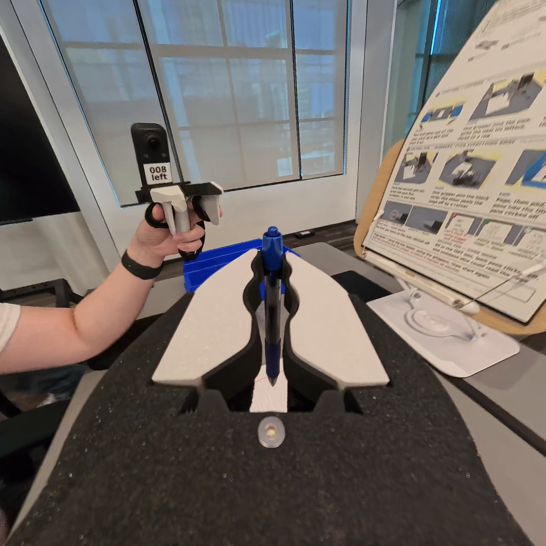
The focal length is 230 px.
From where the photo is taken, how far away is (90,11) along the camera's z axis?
1974mm

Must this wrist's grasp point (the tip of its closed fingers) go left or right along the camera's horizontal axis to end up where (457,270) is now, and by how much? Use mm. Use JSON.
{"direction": "right", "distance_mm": 259}

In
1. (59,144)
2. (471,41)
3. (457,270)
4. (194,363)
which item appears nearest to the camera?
(194,363)

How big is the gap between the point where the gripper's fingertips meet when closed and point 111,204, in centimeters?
301.4

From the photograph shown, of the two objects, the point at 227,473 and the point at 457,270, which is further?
the point at 457,270

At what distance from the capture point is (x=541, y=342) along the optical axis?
1253 millimetres

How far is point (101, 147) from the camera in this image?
232.5 centimetres

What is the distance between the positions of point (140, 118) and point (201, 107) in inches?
25.44

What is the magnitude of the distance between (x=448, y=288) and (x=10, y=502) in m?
0.798

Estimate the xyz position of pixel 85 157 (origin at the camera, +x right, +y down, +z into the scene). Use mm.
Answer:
(-1852, -1137, 2258)

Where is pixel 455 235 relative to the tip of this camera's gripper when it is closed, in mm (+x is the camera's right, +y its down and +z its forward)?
(262, -43, 186)

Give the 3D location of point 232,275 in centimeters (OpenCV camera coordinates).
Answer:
(-1.8, 0.1, 10.3)

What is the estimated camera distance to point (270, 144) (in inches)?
115.01

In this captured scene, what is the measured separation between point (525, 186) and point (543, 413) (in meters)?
0.295

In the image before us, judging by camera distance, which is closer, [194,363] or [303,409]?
[194,363]

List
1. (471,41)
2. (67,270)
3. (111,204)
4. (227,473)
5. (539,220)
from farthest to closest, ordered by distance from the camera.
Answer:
1. (111,204)
2. (67,270)
3. (471,41)
4. (539,220)
5. (227,473)

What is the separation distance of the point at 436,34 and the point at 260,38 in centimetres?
256.1

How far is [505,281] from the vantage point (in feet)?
0.894

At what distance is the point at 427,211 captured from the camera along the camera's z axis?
1.217 ft

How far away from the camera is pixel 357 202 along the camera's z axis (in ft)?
11.816

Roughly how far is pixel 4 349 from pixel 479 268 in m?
0.675

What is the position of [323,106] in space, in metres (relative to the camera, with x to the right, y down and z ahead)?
(0.652, -2.161, 2.978)

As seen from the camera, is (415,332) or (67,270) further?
(67,270)

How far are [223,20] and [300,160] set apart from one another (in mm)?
1562

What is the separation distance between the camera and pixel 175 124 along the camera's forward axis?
8.166ft

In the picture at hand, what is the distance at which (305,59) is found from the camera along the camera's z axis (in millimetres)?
2706

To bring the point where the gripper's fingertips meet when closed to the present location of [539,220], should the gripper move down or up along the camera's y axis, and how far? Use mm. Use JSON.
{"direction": "up", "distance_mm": 47}
